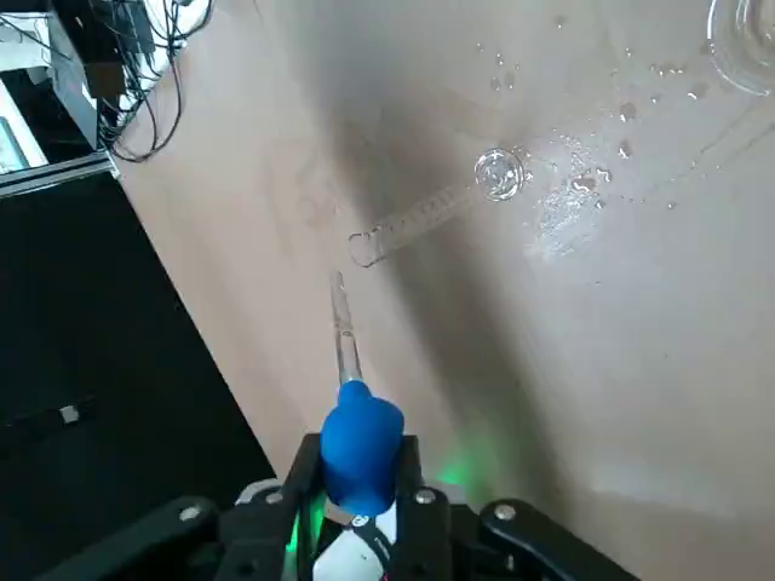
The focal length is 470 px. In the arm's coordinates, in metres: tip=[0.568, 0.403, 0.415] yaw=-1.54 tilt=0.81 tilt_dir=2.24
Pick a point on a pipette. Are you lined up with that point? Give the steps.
Pipette: pixel (359, 437)
Where the gripper would land if it went straight down: (672, 164)
Offset right in the picture ≈ 0.007 m (measured parallel to the ground, though from here the point appears left of the landing spot)
Offset up in the picture ≈ 0.021 m (measured parallel to the ground, though from here the point appears below the landing spot)
Picture right, in the arm's axes = (cos(yaw), sin(yaw)) = (cos(-1.54), sin(-1.54)) = (0.031, -1.000)
Picture up, in the arm's axes = (-sin(yaw), cos(yaw)) = (1.000, 0.031)
Move = offset right × picture right + offset up × picture up = 0.007 × (0.031, -1.000) + 0.021 × (1.000, 0.031) = (0.021, -0.006) m
Target = tip + move = (0.568, 0.403) + (0.021, -0.006) = (0.589, 0.397) m
Distance to move = √(0.021² + (-0.006)²) = 0.022 m
Lined up (within 0.02 m)? 0.022 ≥ 0.02, so no
